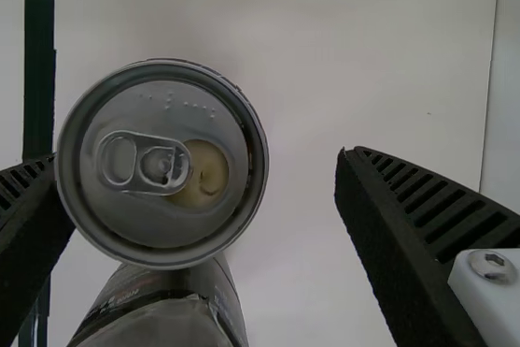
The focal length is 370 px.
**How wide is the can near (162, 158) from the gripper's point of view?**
About 5.4 centimetres, judging by the image.

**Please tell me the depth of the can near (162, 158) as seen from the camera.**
That's 9.4 centimetres.

